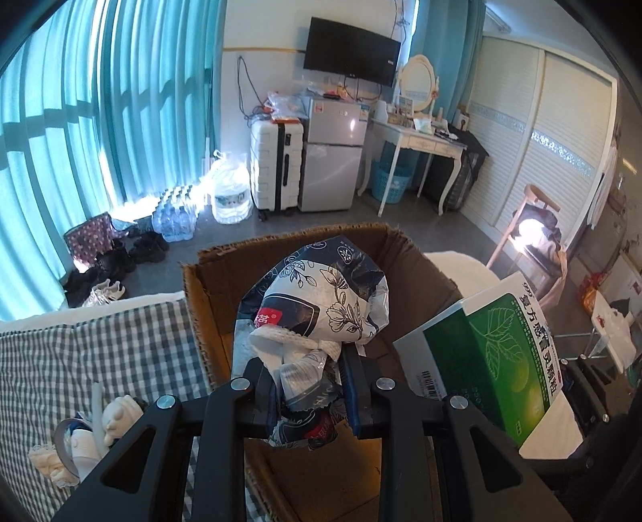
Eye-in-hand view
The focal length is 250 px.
How much farther than pixel <419, 323> is pixel <242, 96> from the camera?
about 1.04 m
Is the camera closer to pixel <202, 375> than to pixel <250, 90>? (Y/N)
Y
Need depth of pixel <146, 206> from the camera.
about 1.56 m
Which is closer to where the photo was taken from, pixel <393, 454> or pixel <196, 251>?
pixel <393, 454>
how far pixel <242, 96> from pixel <202, 375>
about 1.73 m
I want to know how far pixel <393, 454> is from pixel <196, 251>.
about 1.46 m
